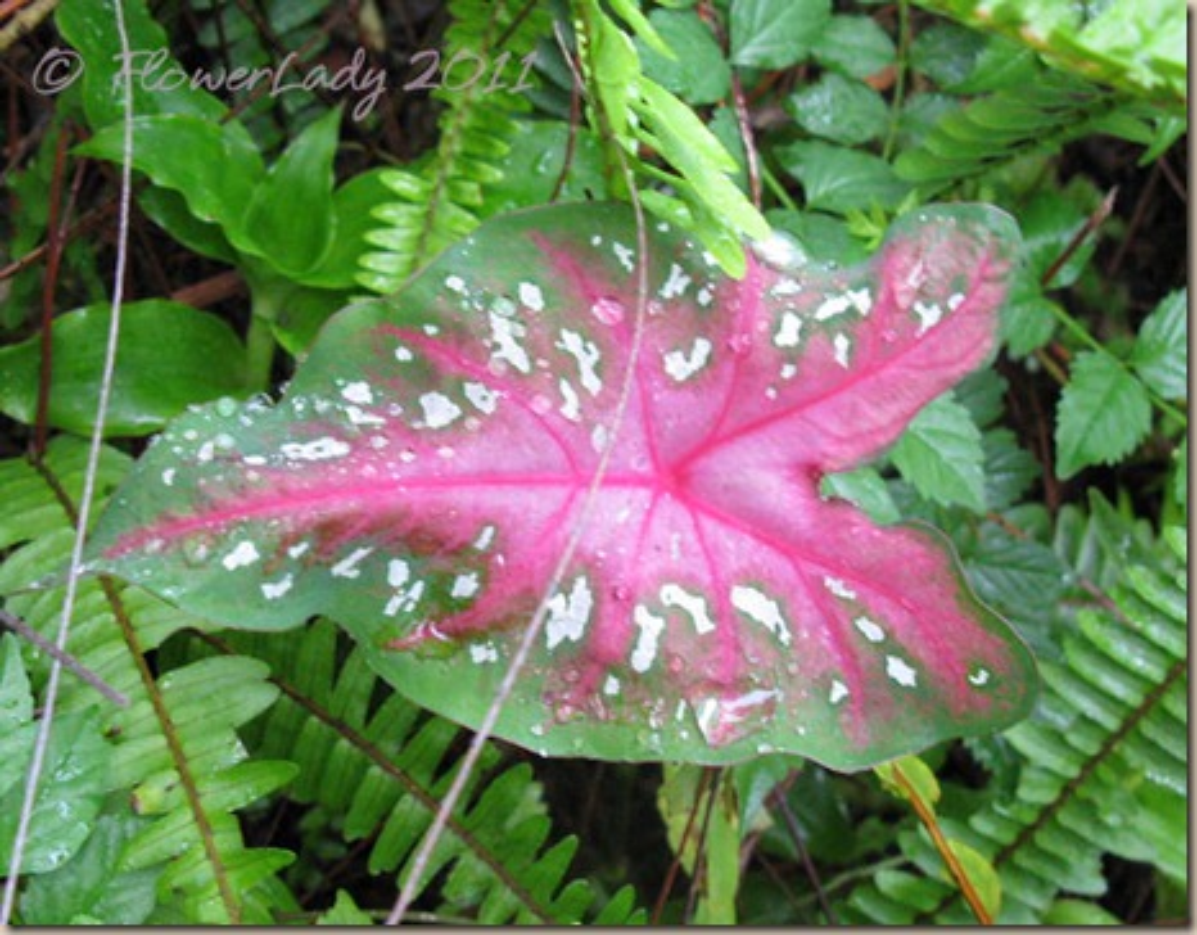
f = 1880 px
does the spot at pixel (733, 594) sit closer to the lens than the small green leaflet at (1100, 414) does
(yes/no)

Yes

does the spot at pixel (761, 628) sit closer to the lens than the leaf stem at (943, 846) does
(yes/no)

Yes

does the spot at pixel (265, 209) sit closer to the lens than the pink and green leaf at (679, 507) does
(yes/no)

No

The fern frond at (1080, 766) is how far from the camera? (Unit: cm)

It's 47.5 cm away.

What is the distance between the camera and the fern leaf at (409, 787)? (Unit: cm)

45.0 cm or so.

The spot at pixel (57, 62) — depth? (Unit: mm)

Approximately 482 mm.

